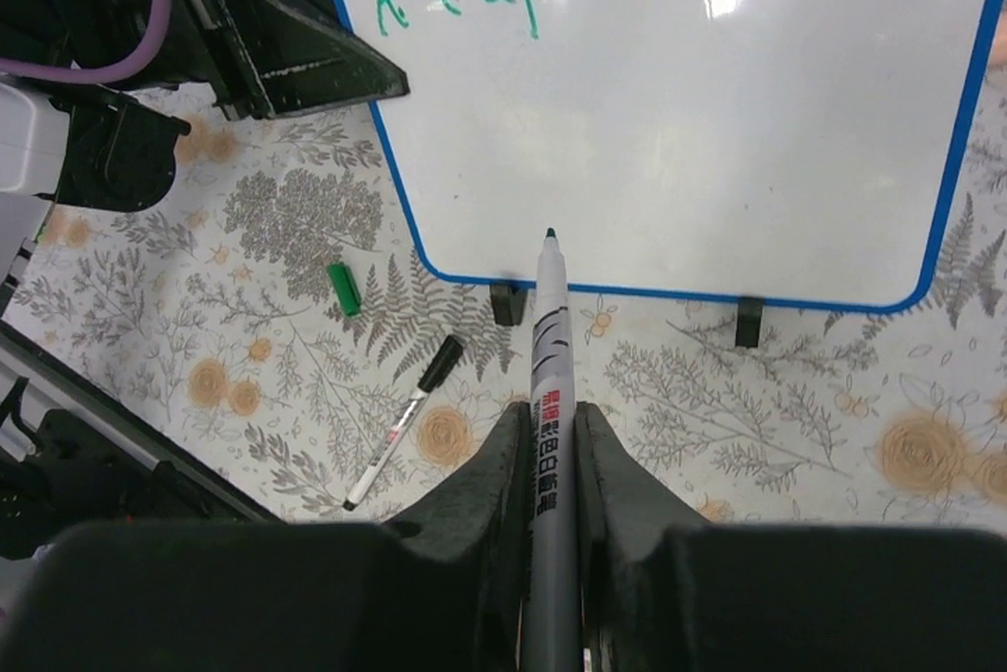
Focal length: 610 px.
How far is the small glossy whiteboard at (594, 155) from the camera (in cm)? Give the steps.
Physical size ≈ 29.6 cm
Endpoints: (388, 155), (961, 155)
Size in pixels = 961 - 388 = 573 px
Depth = focal length · physical size / size in pixels = 610 · 29.6 / 573 = 31.5 cm
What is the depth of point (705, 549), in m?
0.033
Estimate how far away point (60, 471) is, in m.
0.443
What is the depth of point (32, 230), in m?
0.627
